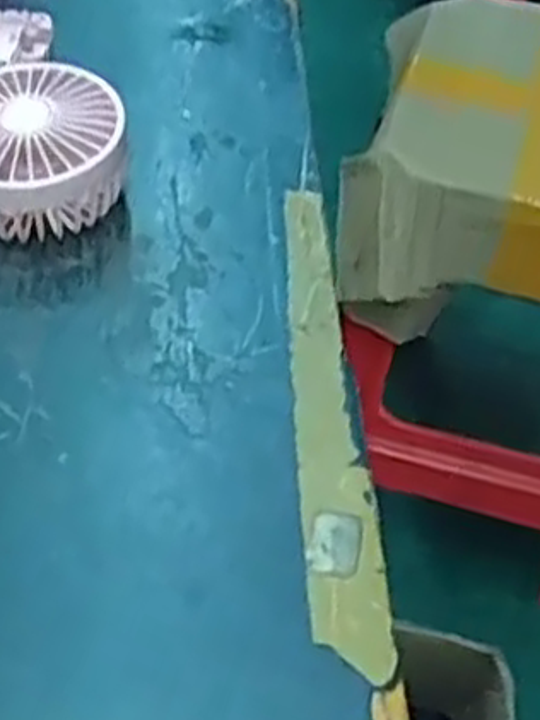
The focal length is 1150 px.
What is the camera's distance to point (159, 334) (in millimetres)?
493

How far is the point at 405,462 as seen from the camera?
1.201m

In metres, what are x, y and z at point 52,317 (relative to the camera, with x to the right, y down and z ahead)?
(-0.095, -0.019, 0.500)

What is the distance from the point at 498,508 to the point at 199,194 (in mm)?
740

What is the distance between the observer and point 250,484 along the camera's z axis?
0.440 metres

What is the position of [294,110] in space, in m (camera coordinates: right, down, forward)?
(0.012, -0.124, 0.594)

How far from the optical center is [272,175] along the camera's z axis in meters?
0.559

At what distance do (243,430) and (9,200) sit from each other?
150mm

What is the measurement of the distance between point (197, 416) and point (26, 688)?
0.441ft

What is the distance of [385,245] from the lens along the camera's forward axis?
3.258 ft

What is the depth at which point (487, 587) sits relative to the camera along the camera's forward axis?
127.3 centimetres

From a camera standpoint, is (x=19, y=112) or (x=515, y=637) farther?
(x=515, y=637)

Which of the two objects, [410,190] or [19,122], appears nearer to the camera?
[19,122]

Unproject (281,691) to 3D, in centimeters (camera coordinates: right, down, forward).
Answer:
(0.4, 11.3, 38.5)

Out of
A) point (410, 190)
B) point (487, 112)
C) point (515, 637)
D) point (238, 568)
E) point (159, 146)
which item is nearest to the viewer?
point (238, 568)

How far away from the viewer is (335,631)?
39.7cm

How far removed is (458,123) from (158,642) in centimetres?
86.3

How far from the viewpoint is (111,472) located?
446mm

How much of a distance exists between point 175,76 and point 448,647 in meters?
0.468

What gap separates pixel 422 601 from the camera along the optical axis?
1.309 metres

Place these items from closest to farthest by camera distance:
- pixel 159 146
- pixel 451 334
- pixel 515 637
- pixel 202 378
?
1. pixel 202 378
2. pixel 159 146
3. pixel 515 637
4. pixel 451 334

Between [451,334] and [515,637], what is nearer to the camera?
[515,637]

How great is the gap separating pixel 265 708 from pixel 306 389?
14.3 cm
